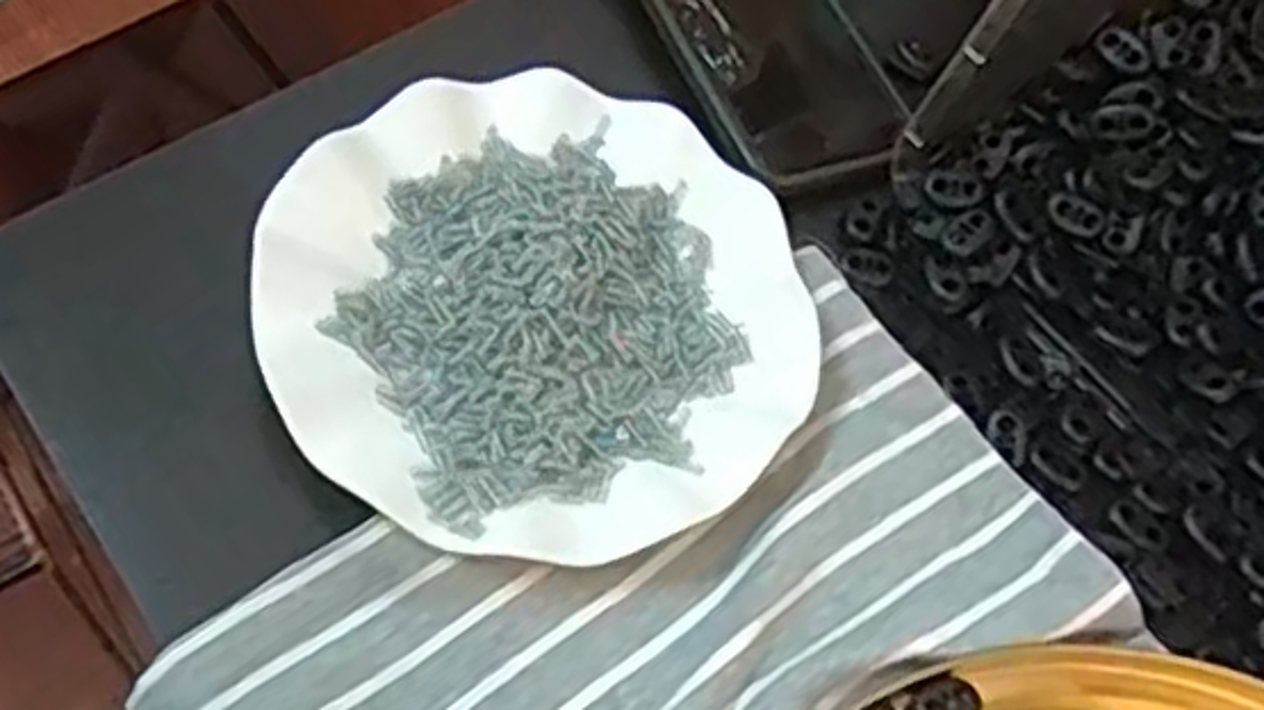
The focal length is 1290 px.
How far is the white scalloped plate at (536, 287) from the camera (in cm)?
44.3
